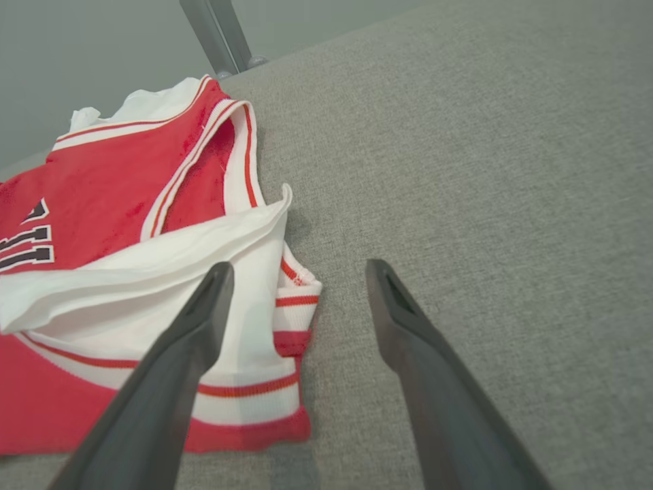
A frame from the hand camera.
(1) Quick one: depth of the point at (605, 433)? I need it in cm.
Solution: 10.9
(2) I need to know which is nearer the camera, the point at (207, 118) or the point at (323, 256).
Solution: point at (323, 256)
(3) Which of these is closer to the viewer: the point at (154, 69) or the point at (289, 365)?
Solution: point at (289, 365)
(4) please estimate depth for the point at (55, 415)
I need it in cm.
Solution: 12.6
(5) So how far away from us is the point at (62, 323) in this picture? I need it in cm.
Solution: 12.8
